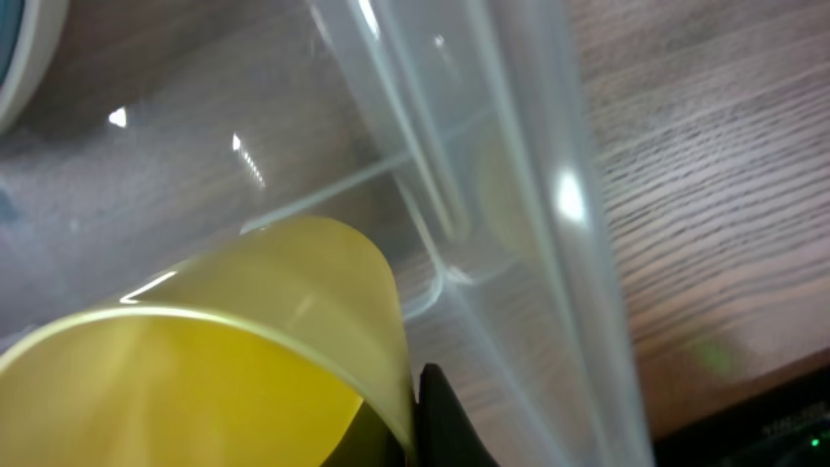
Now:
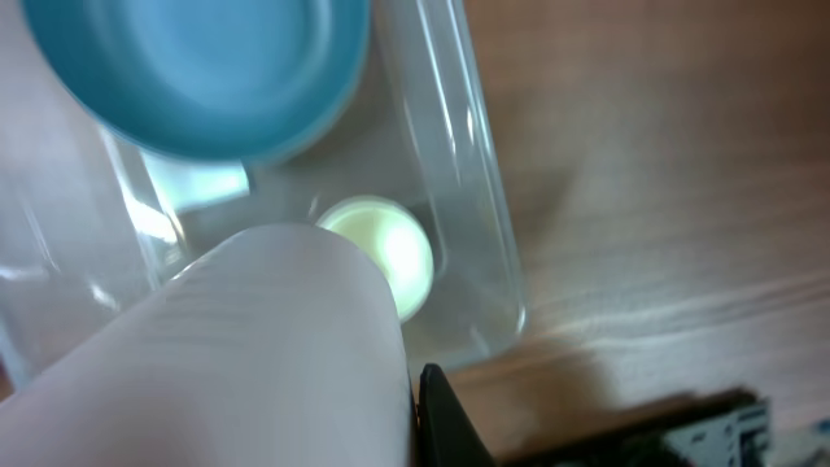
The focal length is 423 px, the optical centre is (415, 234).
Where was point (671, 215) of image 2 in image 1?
out of view
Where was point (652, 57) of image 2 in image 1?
out of view
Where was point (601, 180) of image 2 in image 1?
[777, 20]
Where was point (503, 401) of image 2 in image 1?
[585, 409]
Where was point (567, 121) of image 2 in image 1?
out of view
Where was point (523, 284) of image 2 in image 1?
[612, 253]
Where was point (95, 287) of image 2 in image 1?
out of view
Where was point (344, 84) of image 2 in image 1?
out of view
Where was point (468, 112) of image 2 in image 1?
out of view
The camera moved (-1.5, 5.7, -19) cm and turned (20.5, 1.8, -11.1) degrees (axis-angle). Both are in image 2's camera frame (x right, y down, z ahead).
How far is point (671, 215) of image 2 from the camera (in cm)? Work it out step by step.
Match in image 1: out of view, so can't triangulate
Estimated depth ≈ 40.3 cm
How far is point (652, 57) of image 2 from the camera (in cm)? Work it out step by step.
Match in image 1: out of view, so can't triangulate
Estimated depth ≈ 38.0 cm
